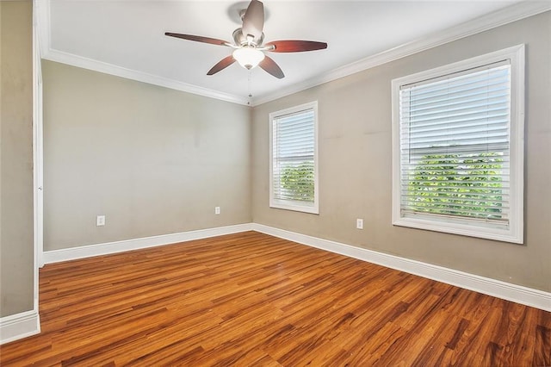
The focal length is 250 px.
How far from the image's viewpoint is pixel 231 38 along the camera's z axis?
258cm

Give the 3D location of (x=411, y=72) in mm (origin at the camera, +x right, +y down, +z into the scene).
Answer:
(1474, -1202, 2725)

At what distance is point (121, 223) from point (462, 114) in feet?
13.8

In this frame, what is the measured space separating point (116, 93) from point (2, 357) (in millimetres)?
2988

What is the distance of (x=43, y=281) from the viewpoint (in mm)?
2439

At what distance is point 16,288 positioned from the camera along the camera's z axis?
5.18 feet

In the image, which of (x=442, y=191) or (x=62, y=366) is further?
(x=442, y=191)

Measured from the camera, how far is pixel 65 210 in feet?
9.88

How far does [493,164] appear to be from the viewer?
2.22 meters

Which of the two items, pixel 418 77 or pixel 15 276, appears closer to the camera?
pixel 15 276

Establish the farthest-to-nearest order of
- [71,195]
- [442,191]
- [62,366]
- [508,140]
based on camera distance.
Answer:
[71,195] → [442,191] → [508,140] → [62,366]

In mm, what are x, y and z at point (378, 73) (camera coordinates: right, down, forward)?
(1229, -1312, 2996)

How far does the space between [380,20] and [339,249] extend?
8.61 ft

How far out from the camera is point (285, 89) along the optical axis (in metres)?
4.10

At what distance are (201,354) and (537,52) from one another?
10.9ft

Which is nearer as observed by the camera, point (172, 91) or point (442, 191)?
point (442, 191)

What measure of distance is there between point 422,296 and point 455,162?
131 centimetres

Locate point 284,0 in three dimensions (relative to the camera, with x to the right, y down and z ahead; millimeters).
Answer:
(73, -1475, 2021)

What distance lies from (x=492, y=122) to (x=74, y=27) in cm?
399

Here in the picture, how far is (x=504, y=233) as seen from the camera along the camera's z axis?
7.09 ft

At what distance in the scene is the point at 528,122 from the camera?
2.04 meters

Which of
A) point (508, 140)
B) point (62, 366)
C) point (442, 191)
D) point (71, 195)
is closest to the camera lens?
point (62, 366)

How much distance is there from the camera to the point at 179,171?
13.0 feet
